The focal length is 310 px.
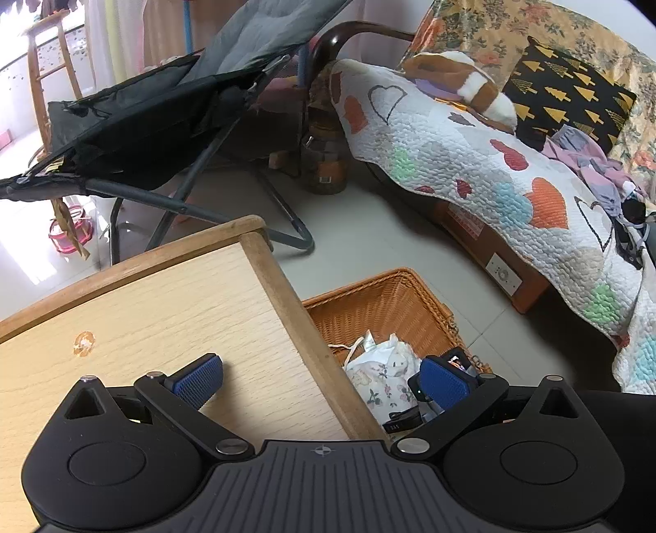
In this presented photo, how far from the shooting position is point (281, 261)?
0.831 meters

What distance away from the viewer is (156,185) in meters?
0.497

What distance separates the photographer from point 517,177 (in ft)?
1.611

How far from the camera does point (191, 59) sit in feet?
2.187

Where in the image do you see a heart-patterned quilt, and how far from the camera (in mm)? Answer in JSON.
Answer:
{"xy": [492, 176], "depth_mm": 529}

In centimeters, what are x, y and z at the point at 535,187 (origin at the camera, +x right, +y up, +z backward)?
(40.8, 18.7, -47.2)

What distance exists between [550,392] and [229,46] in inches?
37.85

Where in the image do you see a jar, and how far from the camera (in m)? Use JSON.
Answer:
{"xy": [324, 172], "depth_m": 0.973}

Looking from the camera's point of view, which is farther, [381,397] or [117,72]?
[117,72]

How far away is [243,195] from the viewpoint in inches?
39.24

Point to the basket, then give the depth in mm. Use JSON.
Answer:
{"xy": [381, 299], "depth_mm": 623}

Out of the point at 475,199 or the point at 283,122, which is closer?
the point at 475,199

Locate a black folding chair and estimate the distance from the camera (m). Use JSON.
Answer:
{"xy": [164, 123], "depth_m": 0.412}

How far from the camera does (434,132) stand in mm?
592

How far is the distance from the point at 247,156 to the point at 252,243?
0.985 metres

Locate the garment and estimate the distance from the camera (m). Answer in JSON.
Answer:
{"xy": [381, 381], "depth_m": 0.565}

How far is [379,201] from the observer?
3.368 feet

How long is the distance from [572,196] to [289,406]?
647 mm

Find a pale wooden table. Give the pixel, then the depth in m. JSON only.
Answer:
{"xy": [144, 320], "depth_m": 0.171}

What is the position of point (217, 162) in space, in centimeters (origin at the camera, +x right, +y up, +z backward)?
(-40.6, 46.5, -105.5)

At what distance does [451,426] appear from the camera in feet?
0.222

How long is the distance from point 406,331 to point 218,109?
1.842 feet

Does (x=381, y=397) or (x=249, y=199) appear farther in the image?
(x=249, y=199)
